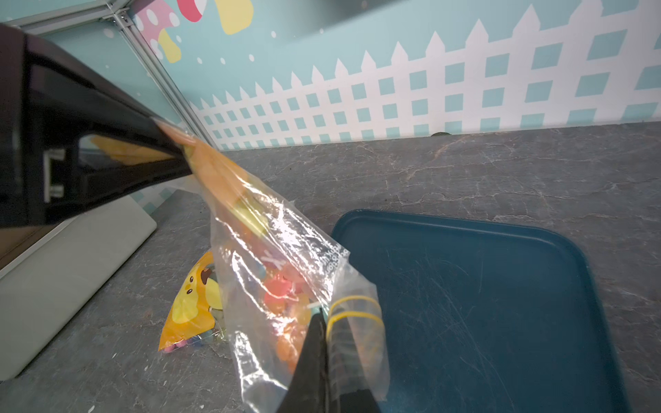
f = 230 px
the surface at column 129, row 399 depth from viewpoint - 28.7 centimetres
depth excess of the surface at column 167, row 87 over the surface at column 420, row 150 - 27.5 centimetres
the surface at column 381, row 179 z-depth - 42.1 centimetres
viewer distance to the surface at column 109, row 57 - 61.7 centimetres
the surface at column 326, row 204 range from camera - 42.2 centimetres
